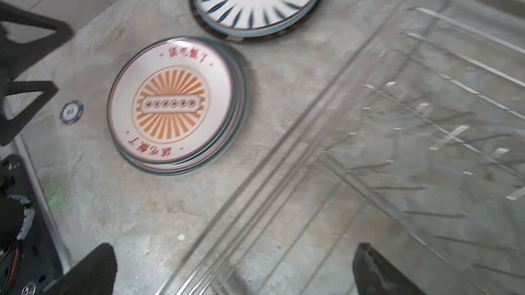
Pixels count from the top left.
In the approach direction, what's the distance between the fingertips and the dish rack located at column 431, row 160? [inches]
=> 6.6 in.
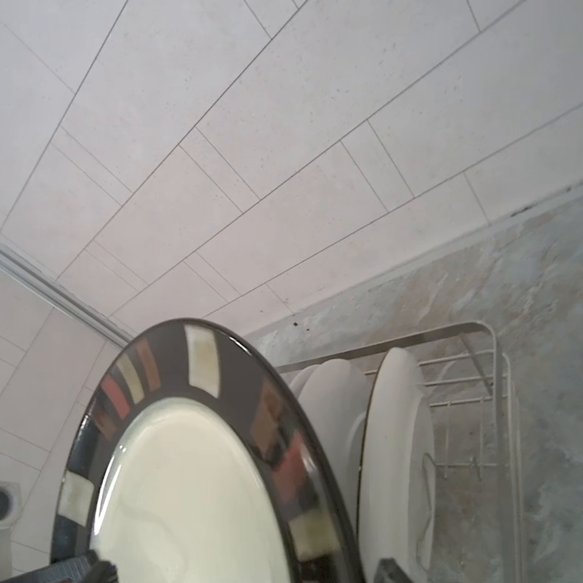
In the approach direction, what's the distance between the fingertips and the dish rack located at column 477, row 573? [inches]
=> 6.3 in.
